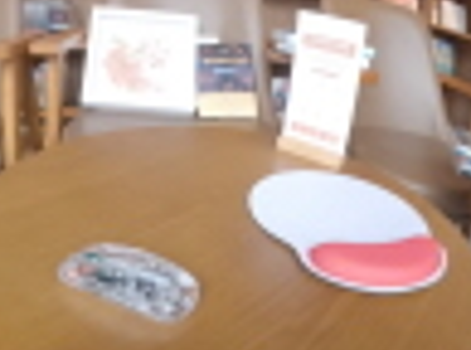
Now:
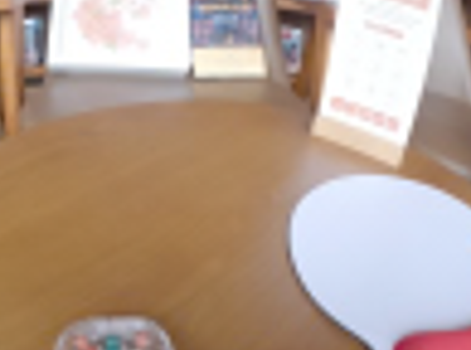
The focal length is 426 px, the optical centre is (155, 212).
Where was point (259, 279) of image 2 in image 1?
[228, 215]
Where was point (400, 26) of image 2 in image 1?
[336, 69]
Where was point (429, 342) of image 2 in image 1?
[339, 248]
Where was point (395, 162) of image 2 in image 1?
[336, 166]
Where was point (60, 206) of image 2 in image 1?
[108, 178]
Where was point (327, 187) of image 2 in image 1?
[279, 176]
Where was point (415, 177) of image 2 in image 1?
[349, 174]
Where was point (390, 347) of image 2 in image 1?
[308, 248]
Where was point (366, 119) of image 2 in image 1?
[315, 136]
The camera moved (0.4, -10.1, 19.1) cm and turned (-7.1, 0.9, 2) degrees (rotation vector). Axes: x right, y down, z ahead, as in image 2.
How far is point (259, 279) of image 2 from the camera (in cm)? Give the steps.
Match in image 1: (228, 215)
Lens distortion: small
Without the rotation = (228, 215) rotated by (7.1, -0.9, -2) degrees = (221, 160)
Shift in y = 160 - 279 = -119 px
Pixels from centre = 160 - 212 = -52 px
Depth = (focal length * move down - pixels from centre * move ahead) / shift = (426 * (-10.1) - (-52) * 19.1) / (-119) = (-4302.6 - (-993.2)) / (-119) = -3309.4 / (-119) = 27.8 cm
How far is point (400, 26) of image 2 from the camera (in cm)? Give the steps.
Match in image 1: (336, 69)
Lens distortion: too large to triangulate
Depth by eye ~ 33.6 cm
